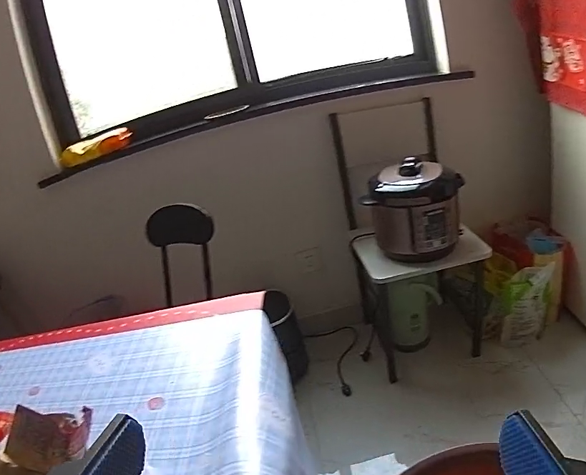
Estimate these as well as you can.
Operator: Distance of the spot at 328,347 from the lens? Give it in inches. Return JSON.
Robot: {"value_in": 65.6}
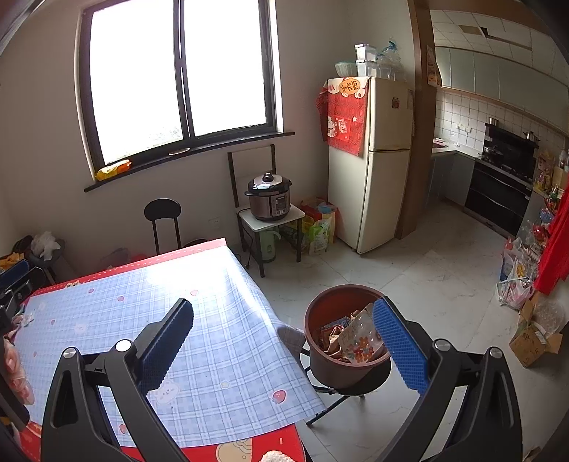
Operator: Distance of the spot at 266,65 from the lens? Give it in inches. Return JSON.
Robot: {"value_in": 55.0}
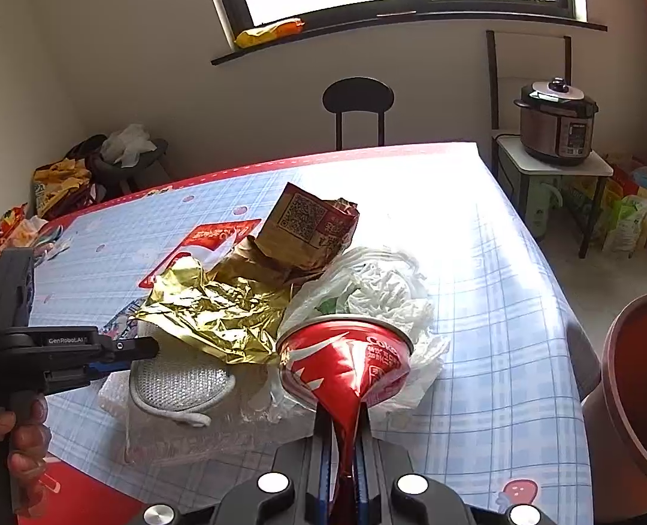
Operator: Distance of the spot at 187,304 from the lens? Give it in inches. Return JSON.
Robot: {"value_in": 12.7}
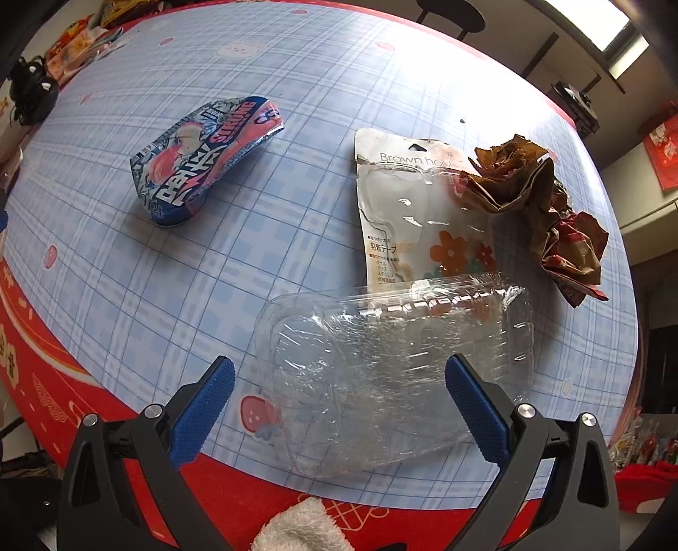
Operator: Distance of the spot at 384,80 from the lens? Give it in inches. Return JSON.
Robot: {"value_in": 8.3}
